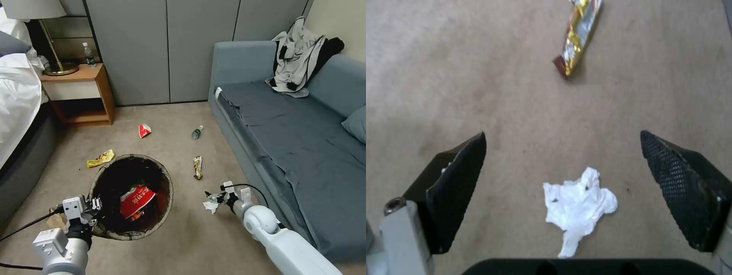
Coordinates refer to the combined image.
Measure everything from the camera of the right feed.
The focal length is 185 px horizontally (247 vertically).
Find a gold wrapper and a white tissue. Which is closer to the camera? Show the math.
Gold wrapper: pixel (577, 36), depth ~ 35.5 cm
White tissue: pixel (577, 204), depth ~ 26.1 cm
Depths: 26.1 < 35.5
Closer: white tissue
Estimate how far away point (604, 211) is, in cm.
25.7
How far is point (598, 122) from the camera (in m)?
0.318
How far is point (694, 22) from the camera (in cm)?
38.0
